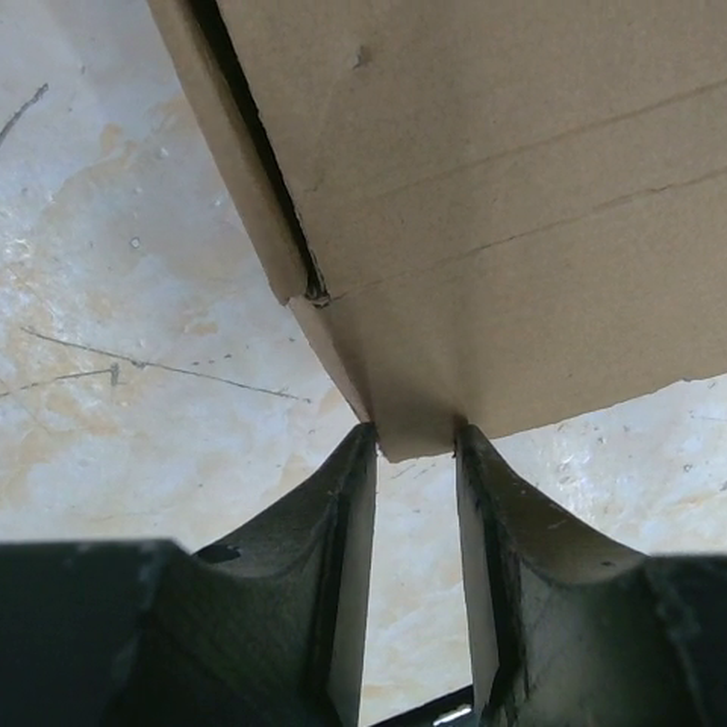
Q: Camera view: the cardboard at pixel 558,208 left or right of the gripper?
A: Right.
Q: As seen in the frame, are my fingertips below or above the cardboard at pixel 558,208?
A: Below.
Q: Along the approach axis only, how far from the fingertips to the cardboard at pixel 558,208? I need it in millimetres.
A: 16 mm.
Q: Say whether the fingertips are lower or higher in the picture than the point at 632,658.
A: Higher.
